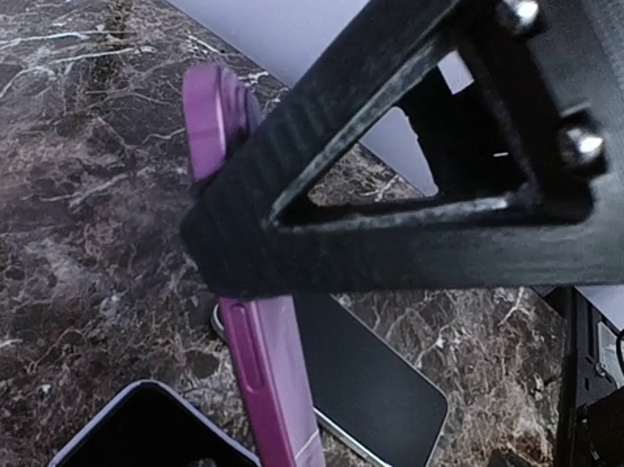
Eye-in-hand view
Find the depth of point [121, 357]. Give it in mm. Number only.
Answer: 196
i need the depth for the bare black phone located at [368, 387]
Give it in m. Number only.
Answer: 0.240
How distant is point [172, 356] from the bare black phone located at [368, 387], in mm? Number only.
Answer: 108
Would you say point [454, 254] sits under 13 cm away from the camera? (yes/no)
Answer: Yes
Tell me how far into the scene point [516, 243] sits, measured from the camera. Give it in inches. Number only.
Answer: 2.4
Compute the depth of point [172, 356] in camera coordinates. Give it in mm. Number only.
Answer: 209
